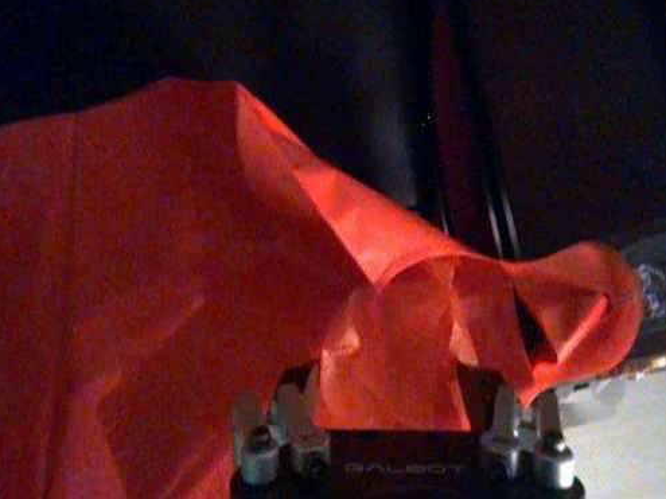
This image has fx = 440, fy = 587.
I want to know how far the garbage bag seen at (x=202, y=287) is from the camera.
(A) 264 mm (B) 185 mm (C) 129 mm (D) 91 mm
(A) 264 mm

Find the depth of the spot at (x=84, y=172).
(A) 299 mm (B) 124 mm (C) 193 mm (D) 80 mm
(A) 299 mm

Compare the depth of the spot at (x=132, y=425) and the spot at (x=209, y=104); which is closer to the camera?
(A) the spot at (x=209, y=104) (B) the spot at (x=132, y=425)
(B) the spot at (x=132, y=425)

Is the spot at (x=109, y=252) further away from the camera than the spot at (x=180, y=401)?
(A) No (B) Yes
(B) Yes

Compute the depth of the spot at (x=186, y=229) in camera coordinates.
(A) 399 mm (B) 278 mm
(B) 278 mm

